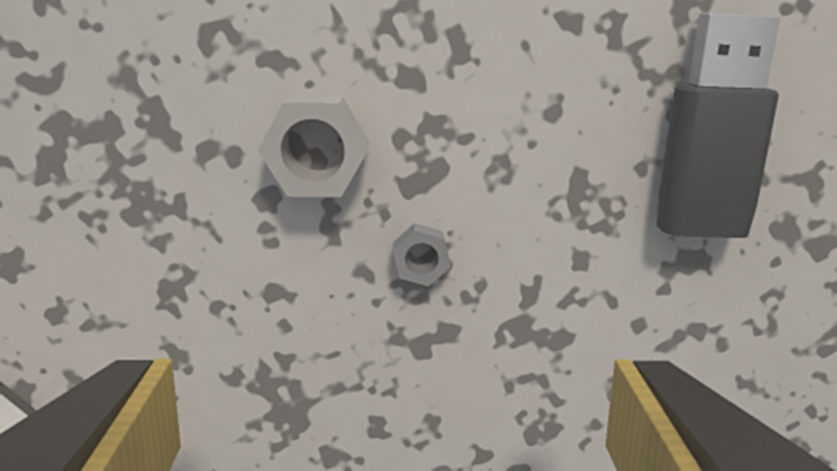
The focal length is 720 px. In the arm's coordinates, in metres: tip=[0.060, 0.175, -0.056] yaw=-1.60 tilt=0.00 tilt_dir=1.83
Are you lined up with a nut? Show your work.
Nut: at (425, 270)
Going straight down, the gripper lands at: (396, 307)
Error right in the image ≈ 0.005 m
Error up in the image ≈ 0.008 m
Image right, in the arm's axes = (cos(yaw), sin(yaw)) = (cos(-1.60), sin(-1.60)) = (-0.029, -1.000)
Image up, in the arm's axes = (-sin(yaw), cos(yaw)) = (1.000, -0.029)
Move = error right × image right + error up × image up = 0.005 × (-0.029, -1.000) + 0.008 × (1.000, -0.029) = (0.008, -0.005) m
New position = tip + move = (0.060, 0.175) + (0.008, -0.005) = (0.068, 0.170) m
Distance to move = √(0.008² + (-0.005)²) = 0.009 m
Lined up (within 0.02 m)? 0.009 < 0.02, so yes
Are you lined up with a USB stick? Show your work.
USB stick: at (719, 130)
Going straight down, the gripper lands at: (396, 307)
Error right in the image ≈ 0.054 m
Error up in the image ≈ 0.037 m
Image right, in the arm's axes = (cos(yaw), sin(yaw)) = (cos(-1.60), sin(-1.60)) = (-0.029, -1.000)
Image up, in the arm's axes = (-sin(yaw), cos(yaw)) = (1.000, -0.029)
Move = error right × image right + error up × image up = 0.054 × (-0.029, -1.000) + 0.037 × (1.000, -0.029) = (0.035, -0.055) m
New position = tip + move = (0.060, 0.175) + (0.035, -0.055) = (0.095, 0.120) m
Distance to move = √(0.035² + (-0.055)²) = 0.065 m
Lined up (within 0.02 m)? 0.065 ≥ 0.02, so no
